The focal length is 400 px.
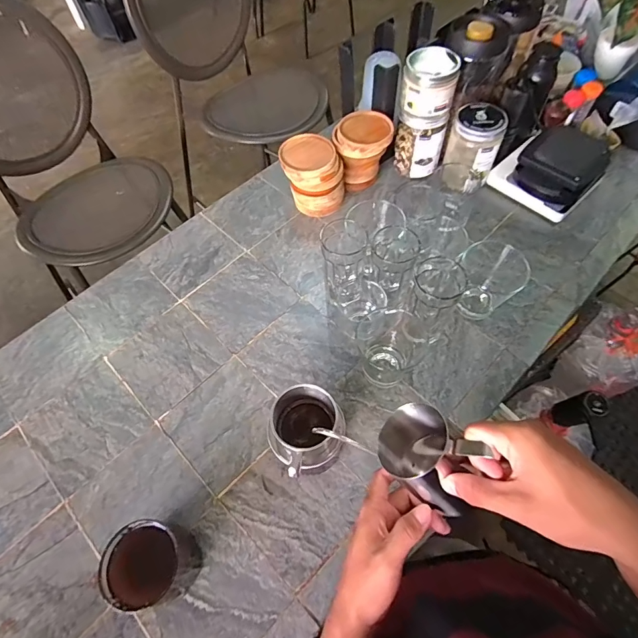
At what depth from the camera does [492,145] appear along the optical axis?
28.27 inches

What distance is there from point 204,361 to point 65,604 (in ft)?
1.117

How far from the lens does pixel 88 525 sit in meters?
0.534

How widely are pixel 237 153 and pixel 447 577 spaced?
2.471 m

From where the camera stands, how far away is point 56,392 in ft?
2.069

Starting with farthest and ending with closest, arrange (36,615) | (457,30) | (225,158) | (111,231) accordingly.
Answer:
1. (225,158)
2. (111,231)
3. (457,30)
4. (36,615)

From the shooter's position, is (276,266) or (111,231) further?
(111,231)

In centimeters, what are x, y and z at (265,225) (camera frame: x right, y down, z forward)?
(-10.4, -18.1, 78.6)

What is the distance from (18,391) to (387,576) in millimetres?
616

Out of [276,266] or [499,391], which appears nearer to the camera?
[499,391]

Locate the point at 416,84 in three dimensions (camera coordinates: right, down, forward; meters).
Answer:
(0.164, -0.395, 0.681)

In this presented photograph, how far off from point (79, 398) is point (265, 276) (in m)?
0.352

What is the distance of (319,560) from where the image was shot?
500 millimetres

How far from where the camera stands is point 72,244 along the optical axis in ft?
4.937

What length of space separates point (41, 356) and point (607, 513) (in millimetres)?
763

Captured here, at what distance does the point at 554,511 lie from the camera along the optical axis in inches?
11.00

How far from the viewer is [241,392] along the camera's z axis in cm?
61.3

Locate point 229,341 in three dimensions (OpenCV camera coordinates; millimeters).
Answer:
(-146, 37, 660)

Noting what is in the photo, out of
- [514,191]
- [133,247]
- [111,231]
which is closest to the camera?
[514,191]

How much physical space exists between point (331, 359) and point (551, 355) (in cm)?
75.4

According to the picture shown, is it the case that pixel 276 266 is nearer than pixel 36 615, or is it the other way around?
pixel 36 615

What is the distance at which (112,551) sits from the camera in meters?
0.441

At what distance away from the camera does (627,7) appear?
0.804m
